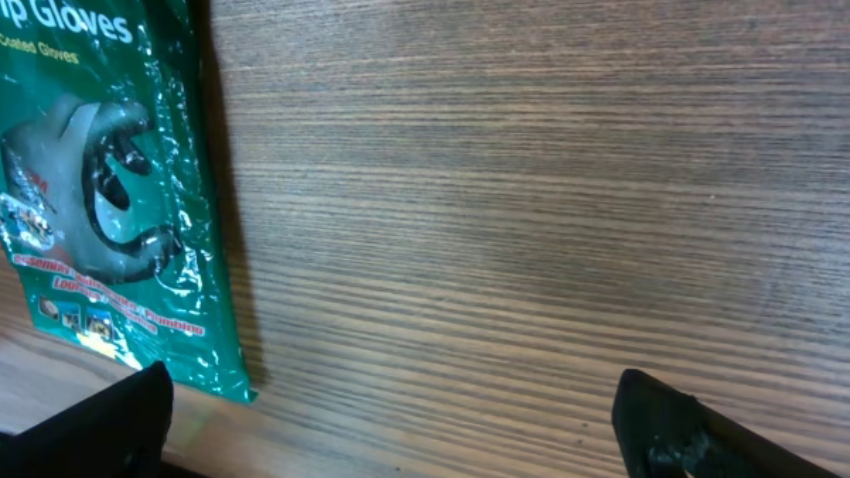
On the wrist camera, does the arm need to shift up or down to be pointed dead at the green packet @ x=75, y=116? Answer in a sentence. To line up on the green packet, the camera view shows the gripper should go up.
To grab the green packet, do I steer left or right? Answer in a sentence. Relative to my fingers, the green packet is on my left.
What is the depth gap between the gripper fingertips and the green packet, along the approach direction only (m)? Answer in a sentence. The remaining forward travel before the fingers are even with the green packet is 0.09 meters.
